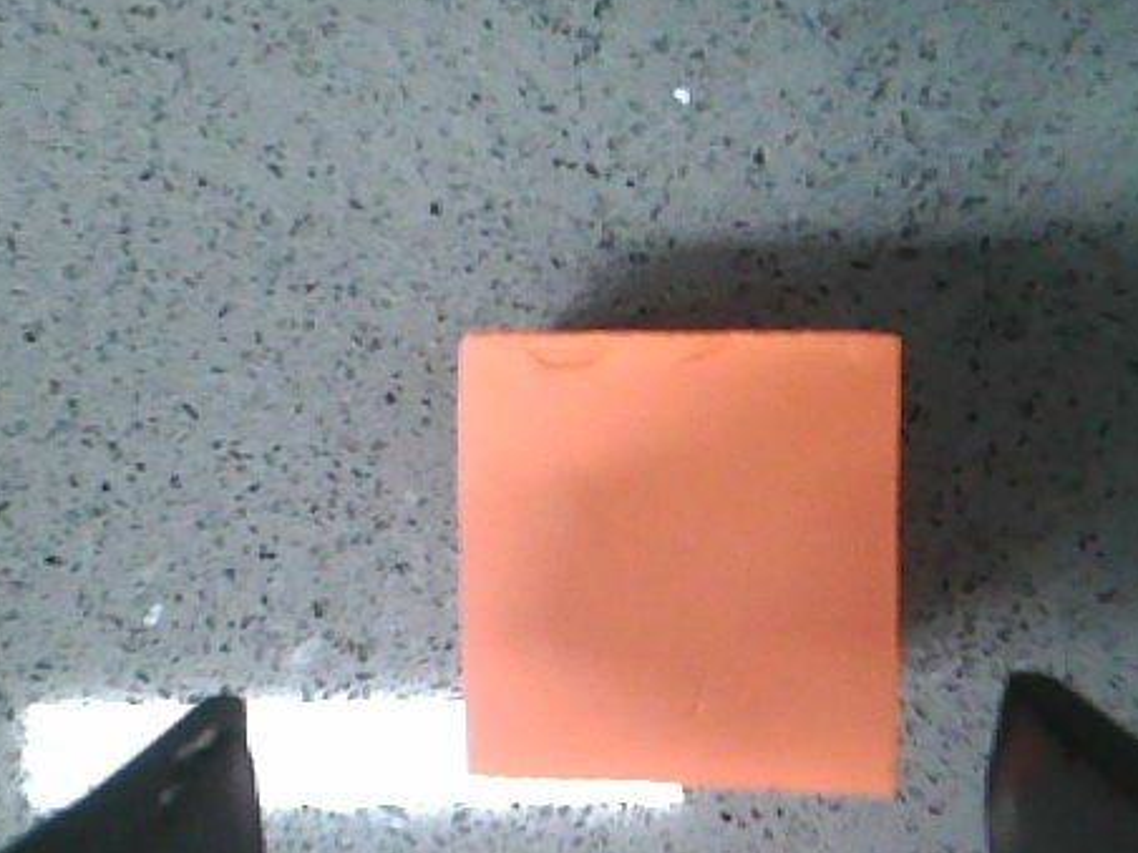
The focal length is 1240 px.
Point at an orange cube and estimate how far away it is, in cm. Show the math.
Position in the image: (683, 494)
Opposite edges: (679, 333), (679, 781)
Apparent size = 781 - 333 = 448 px
Real size ~ 6.0 cm
Distance from the camera = focal length * real size / apparent size = 1240 * 6.0 / 448 = 16.6 cm
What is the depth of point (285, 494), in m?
0.232
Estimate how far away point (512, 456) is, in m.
0.168
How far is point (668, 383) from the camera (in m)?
0.166
